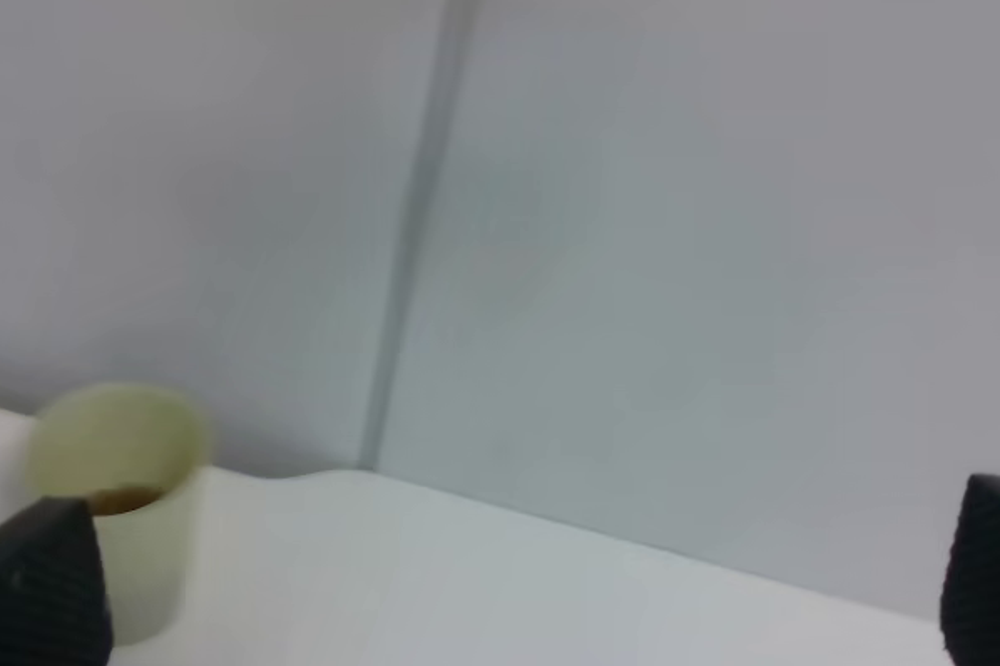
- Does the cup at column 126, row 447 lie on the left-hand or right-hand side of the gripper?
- left
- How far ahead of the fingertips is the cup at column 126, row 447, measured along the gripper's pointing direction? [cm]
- 27.0 cm
